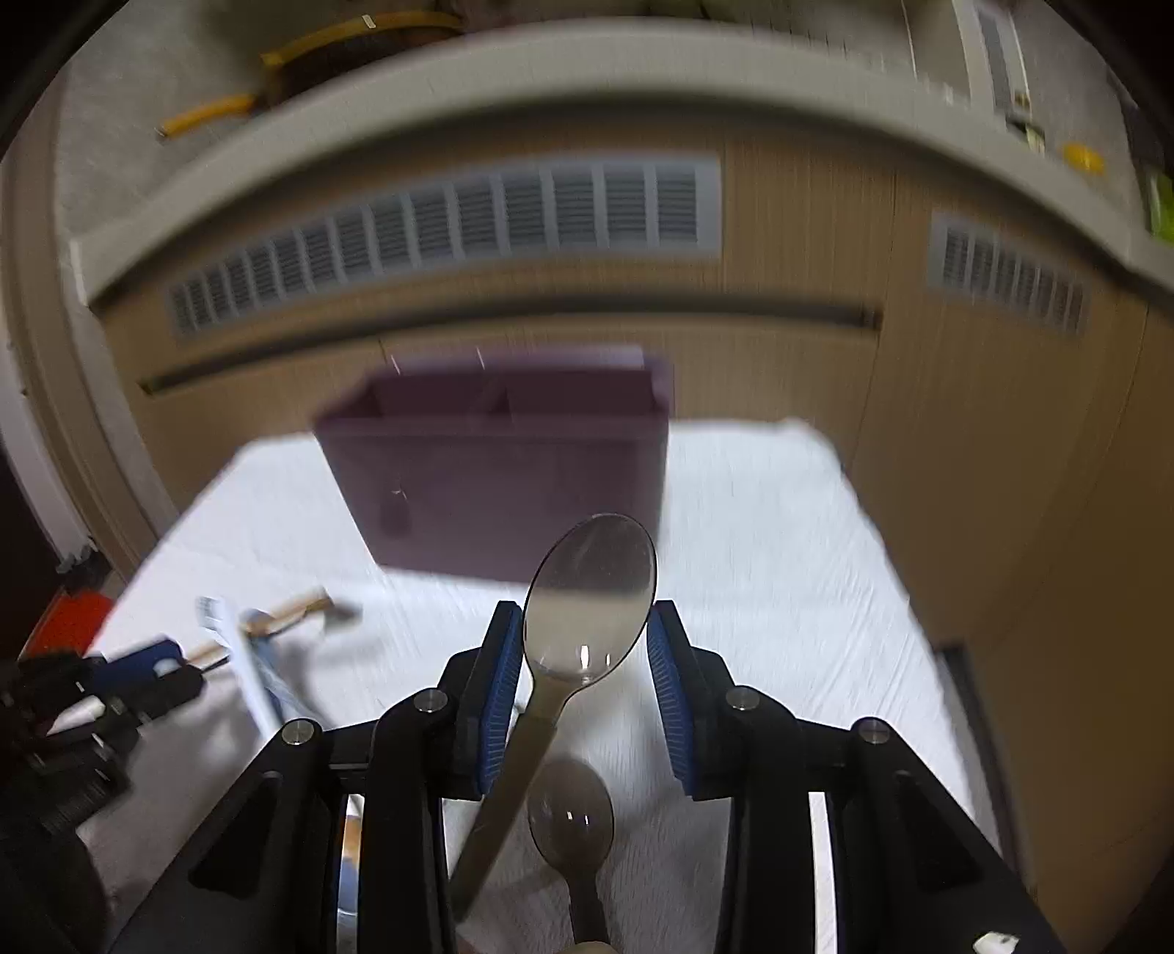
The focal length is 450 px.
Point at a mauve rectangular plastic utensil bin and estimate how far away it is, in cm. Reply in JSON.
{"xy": [462, 461], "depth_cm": 19.8}
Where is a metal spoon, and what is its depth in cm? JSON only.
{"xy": [572, 820], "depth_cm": 14.5}
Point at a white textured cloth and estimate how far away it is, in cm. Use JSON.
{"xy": [776, 571], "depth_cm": 24.3}
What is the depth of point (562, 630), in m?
0.126
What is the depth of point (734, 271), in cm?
30.0
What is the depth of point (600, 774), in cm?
16.2
